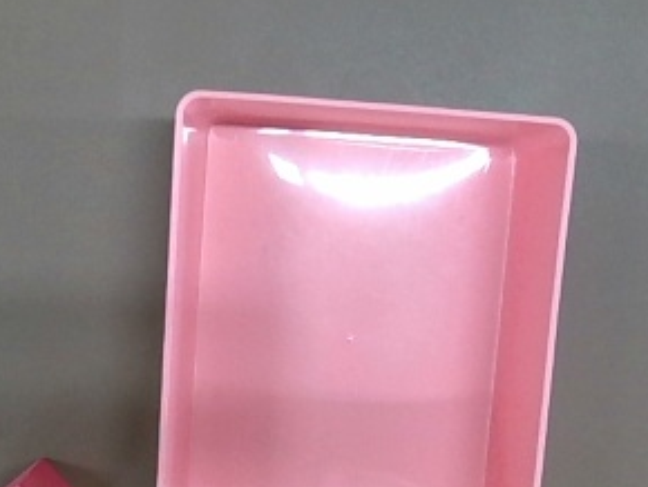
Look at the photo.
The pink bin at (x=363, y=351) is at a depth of 62 cm.
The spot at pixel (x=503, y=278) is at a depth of 62 cm.
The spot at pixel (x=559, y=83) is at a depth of 61 cm.
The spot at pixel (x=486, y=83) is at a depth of 61 cm.
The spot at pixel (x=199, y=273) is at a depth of 62 cm.
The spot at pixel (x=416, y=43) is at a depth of 61 cm.
